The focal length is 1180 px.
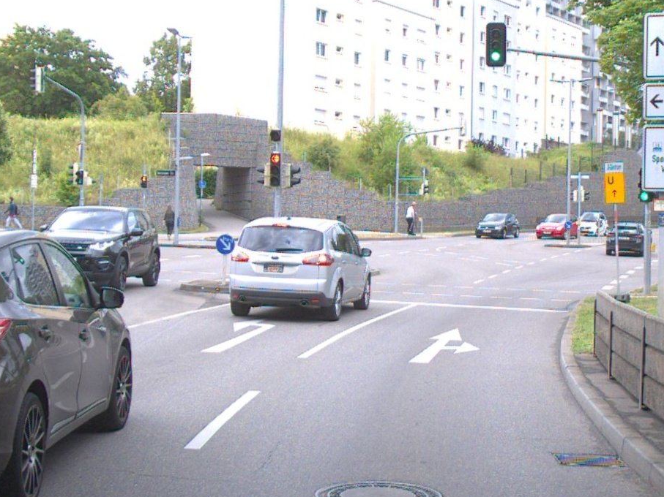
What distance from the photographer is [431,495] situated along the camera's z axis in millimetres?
7192

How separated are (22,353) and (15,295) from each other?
511 millimetres

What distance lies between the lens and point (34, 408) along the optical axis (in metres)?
6.65

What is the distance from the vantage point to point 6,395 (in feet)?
19.6

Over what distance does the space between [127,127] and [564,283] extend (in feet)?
140

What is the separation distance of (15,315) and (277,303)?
1325 centimetres

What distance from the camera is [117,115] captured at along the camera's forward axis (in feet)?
243

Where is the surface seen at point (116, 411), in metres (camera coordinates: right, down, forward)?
(-1.63, 1.18, 9.06)

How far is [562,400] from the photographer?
11412 mm

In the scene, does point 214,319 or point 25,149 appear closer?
point 214,319

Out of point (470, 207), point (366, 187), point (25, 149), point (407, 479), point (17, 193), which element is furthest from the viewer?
point (470, 207)

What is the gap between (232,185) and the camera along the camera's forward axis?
254ft

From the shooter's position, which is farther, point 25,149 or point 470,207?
point 470,207

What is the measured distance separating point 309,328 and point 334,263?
5.40 ft

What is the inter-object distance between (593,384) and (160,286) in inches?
653

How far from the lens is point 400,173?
242 ft

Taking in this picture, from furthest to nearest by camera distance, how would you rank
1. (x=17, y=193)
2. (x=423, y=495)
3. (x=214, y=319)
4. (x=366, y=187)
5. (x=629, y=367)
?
(x=366, y=187)
(x=17, y=193)
(x=214, y=319)
(x=629, y=367)
(x=423, y=495)

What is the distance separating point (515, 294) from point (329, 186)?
4234cm

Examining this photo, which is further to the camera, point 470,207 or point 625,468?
point 470,207

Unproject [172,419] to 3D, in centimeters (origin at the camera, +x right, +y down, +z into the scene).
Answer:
(-132, 136, 995)

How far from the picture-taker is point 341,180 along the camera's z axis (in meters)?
70.6

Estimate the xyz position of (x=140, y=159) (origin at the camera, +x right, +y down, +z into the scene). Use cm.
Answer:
(-1089, -485, 6828)

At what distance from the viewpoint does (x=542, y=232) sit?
7019 centimetres
